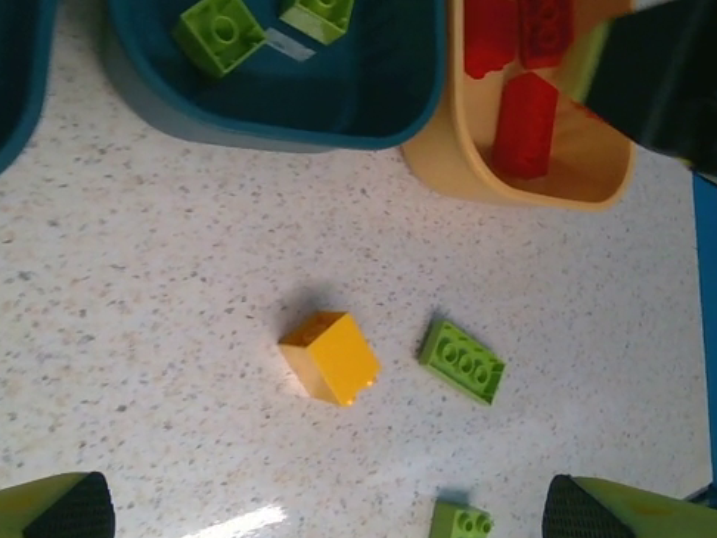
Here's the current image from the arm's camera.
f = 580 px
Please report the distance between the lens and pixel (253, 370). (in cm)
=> Estimated at 29.9 centimeters.
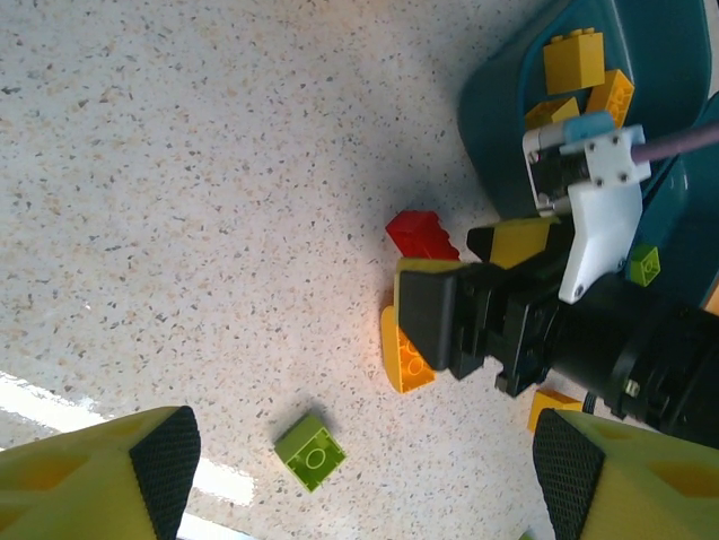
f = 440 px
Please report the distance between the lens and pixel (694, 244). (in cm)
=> Estimated at 48.2 centimeters.
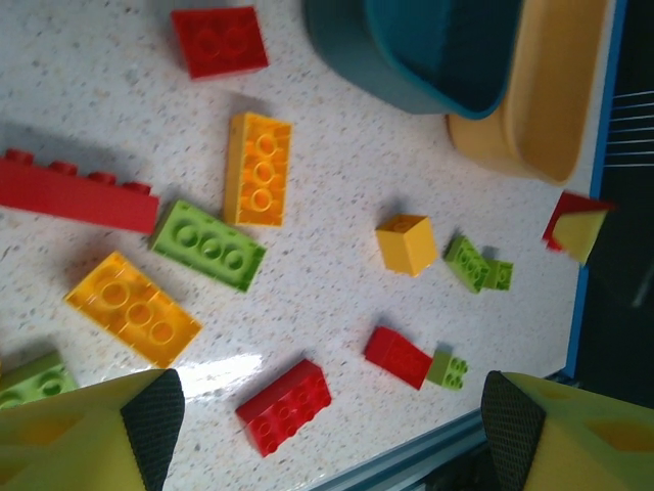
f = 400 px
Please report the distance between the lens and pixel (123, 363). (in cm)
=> Estimated at 21.8 centimeters.
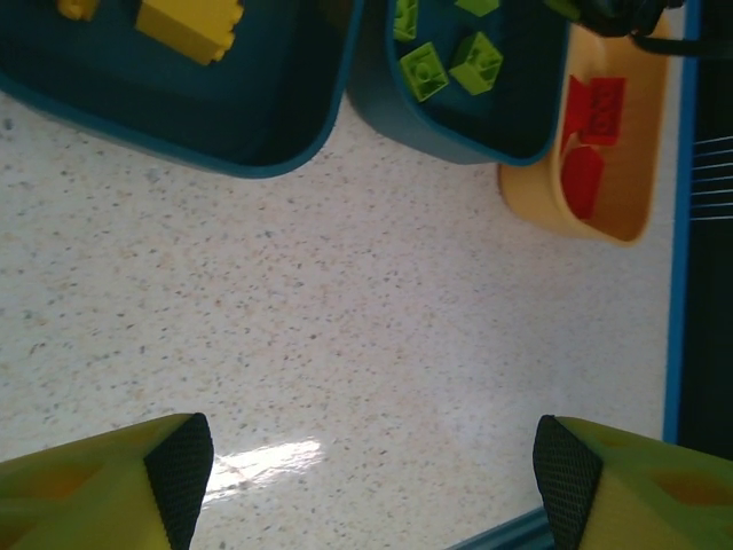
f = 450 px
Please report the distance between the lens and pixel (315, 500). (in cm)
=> Estimated at 30.5 centimeters.
